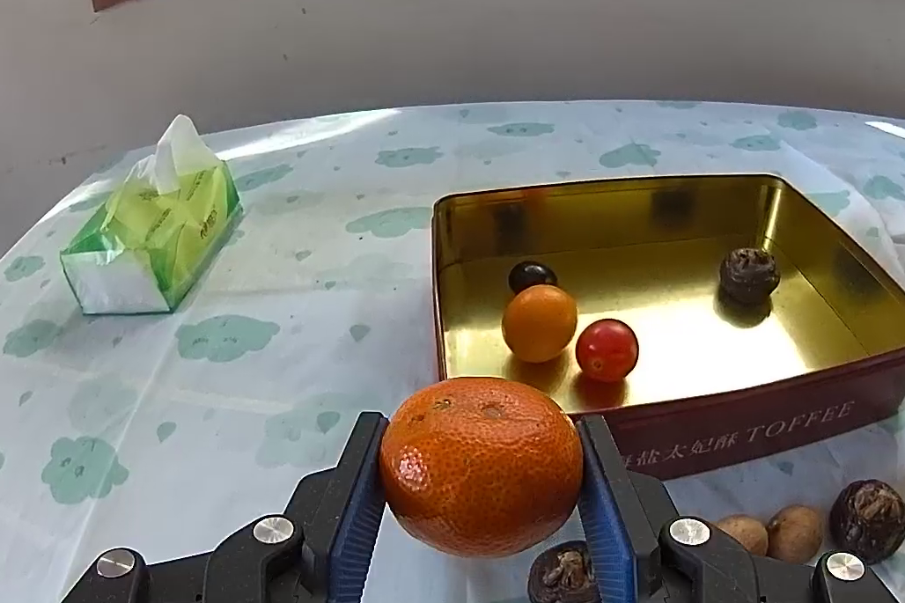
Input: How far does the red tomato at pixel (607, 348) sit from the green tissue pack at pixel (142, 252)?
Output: It comes to 285mm.
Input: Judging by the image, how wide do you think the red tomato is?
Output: Just about 30mm.
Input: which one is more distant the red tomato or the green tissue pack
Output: The green tissue pack is more distant.
